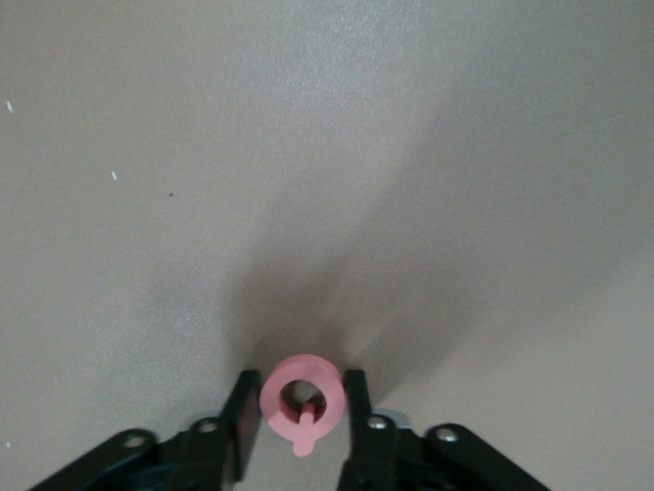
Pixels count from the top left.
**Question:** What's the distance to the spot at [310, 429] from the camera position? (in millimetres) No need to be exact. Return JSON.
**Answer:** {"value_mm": 150}

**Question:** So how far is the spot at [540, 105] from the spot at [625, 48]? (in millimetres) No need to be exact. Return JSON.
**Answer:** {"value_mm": 35}

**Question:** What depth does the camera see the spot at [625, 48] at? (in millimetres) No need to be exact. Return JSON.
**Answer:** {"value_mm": 139}

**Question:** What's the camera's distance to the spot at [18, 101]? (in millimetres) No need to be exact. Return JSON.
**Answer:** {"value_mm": 142}

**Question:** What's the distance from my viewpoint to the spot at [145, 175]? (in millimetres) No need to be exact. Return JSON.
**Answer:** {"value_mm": 146}

